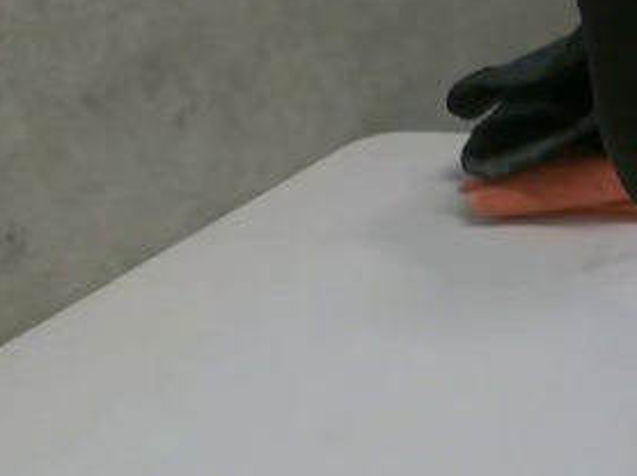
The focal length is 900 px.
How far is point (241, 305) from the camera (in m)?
0.668
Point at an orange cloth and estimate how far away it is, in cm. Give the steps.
Location: (562, 195)
Opposite edges: (552, 162), (553, 217)
Span in the image = sqrt((553 - 552)^2 + (217 - 162)^2) = 55 px
Real span: about 4.0 cm
Distance = focal length * real span / span in the image = 900 * 4.0 / 55 = 65.5 cm
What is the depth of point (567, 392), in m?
0.454
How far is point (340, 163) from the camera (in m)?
0.938
